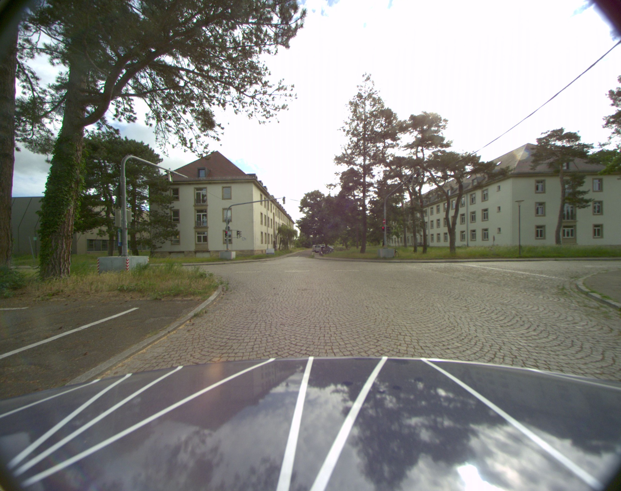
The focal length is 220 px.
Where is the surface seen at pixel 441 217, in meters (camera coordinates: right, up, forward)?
(31.36, 7.43, 52.79)

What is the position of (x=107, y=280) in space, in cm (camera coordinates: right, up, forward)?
(-813, -130, 867)

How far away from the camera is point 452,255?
70.5ft

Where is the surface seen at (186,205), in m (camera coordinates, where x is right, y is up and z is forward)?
(-19.90, 6.76, 34.56)

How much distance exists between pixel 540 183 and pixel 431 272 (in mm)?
47523

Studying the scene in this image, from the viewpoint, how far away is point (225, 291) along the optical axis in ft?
26.5

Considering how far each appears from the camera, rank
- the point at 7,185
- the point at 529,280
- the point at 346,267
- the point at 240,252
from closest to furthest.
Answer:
the point at 7,185 → the point at 529,280 → the point at 346,267 → the point at 240,252

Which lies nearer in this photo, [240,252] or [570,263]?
[570,263]

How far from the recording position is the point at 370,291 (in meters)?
7.83

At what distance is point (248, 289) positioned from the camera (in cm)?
848

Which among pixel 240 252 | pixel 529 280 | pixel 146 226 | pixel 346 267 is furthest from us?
pixel 240 252

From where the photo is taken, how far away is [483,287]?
328 inches

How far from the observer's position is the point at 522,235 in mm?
33502

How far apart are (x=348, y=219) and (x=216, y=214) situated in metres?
21.2

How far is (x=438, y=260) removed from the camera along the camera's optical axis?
68.0ft

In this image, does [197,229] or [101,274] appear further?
[197,229]

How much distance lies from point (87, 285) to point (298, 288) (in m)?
7.71

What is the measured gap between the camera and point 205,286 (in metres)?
8.06

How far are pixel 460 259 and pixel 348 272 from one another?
13.9 meters

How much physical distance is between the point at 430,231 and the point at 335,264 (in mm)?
49807

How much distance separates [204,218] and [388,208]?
3016cm

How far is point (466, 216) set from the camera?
1725 inches

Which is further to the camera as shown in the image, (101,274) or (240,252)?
(240,252)
